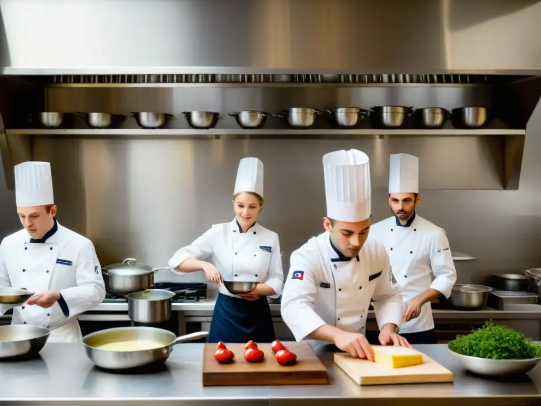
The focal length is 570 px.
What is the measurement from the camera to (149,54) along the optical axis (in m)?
3.46

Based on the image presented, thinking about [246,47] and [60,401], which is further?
[246,47]

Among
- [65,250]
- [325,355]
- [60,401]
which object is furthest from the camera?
[65,250]

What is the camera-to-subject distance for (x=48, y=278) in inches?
121

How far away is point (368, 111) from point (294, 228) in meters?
1.02

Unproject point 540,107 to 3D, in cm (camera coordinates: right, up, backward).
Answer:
(206, 73, -436)

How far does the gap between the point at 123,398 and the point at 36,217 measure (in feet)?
5.19

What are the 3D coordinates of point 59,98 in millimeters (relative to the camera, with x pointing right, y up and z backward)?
(-1588, 785, -4310)

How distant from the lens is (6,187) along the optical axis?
4.21m

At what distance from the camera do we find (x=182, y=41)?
345 cm

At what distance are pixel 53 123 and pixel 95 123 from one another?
0.96 feet

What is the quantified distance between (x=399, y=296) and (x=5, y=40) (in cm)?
278

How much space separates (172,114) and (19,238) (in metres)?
1.56

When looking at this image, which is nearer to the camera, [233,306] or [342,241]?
[342,241]

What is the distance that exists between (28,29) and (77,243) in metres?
1.40

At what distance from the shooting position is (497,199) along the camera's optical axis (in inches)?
170

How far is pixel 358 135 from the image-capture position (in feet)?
14.0

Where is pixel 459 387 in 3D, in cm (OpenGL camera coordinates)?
(61, -59, -183)

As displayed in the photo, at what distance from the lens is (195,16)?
3.45m

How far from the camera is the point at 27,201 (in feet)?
9.83

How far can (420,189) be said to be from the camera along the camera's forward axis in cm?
431

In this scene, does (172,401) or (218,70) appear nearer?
(172,401)

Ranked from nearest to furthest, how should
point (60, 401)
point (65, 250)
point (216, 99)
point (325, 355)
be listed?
point (60, 401) → point (325, 355) → point (65, 250) → point (216, 99)
